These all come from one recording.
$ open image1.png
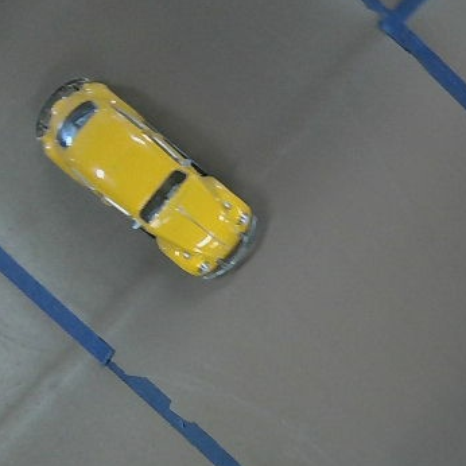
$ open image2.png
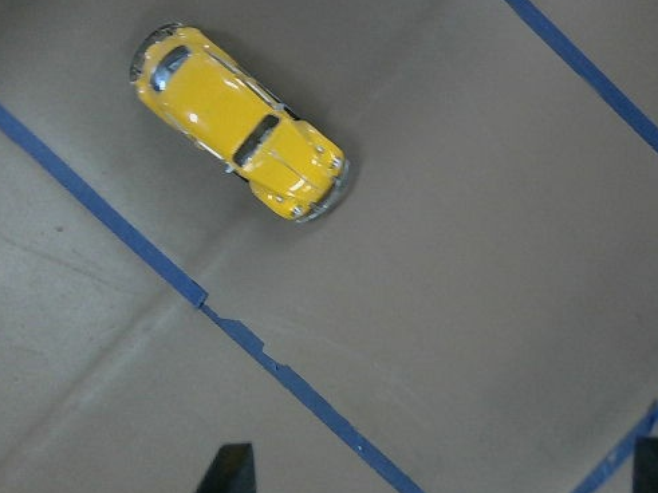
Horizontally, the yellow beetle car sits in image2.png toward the left.
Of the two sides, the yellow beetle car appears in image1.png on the left.
